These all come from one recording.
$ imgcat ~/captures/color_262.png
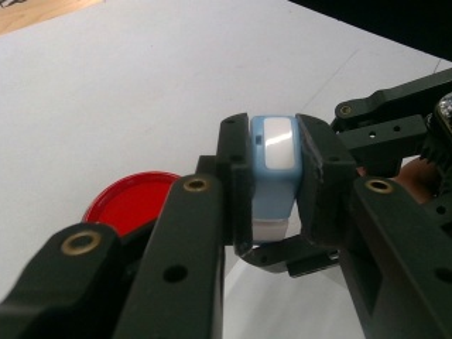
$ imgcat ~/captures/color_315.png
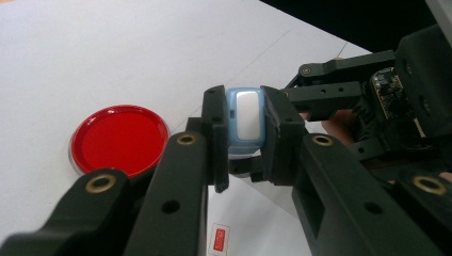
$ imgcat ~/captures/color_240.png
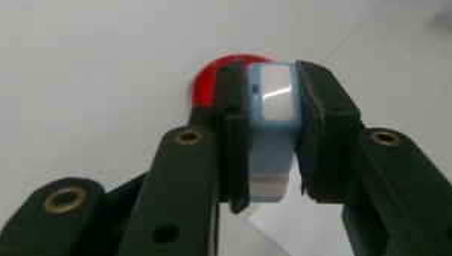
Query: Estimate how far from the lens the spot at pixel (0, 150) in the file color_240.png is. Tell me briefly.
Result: Maybe 21.2 centimetres.
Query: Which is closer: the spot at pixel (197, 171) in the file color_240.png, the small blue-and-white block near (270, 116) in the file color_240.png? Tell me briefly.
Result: Should be the spot at pixel (197, 171) in the file color_240.png.
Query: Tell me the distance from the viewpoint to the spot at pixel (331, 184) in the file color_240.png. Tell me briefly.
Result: About 8.9 centimetres.
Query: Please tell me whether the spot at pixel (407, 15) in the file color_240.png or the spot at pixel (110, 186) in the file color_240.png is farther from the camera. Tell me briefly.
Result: The spot at pixel (407, 15) in the file color_240.png is the farther one.
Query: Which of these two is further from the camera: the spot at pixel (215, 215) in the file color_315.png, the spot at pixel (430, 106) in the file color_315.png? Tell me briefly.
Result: Looks like the spot at pixel (215, 215) in the file color_315.png.
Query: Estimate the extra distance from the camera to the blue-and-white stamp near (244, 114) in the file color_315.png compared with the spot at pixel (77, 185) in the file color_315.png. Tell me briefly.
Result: It's 4.2 centimetres deeper.
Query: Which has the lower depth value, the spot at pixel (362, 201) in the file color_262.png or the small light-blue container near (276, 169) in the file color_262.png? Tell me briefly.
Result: I'd say the spot at pixel (362, 201) in the file color_262.png.
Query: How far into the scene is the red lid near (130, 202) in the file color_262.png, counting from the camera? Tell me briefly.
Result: Somewhere near 19.8 centimetres.
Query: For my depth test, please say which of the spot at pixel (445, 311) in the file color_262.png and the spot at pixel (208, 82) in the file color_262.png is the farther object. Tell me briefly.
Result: The spot at pixel (208, 82) in the file color_262.png is farther.
